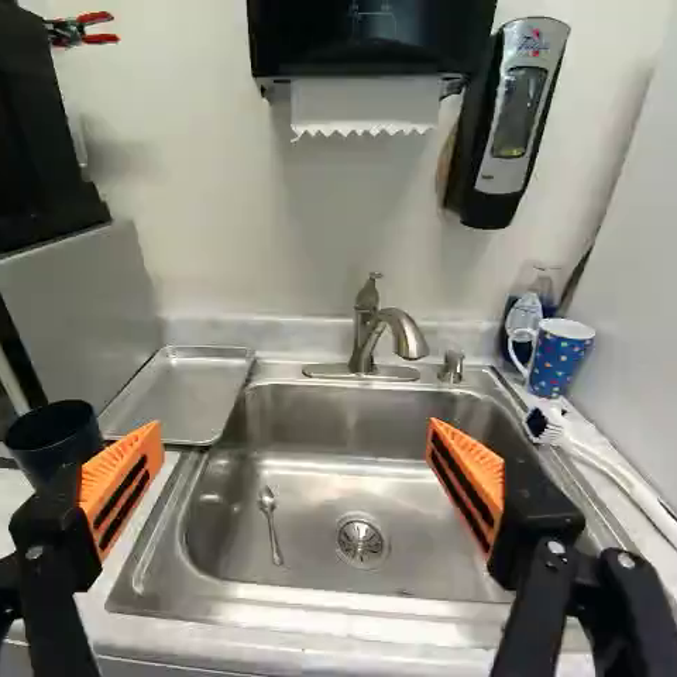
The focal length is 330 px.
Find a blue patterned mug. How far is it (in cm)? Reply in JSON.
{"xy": [559, 356], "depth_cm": 56.9}
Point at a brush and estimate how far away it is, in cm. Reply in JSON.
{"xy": [618, 478], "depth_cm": 44.7}
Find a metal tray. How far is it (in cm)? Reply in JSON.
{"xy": [181, 392], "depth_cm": 65.7}
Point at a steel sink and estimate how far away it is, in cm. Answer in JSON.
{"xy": [308, 487], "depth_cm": 69.1}
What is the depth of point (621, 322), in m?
0.517
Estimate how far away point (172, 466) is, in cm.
49.8
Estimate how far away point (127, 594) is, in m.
0.353
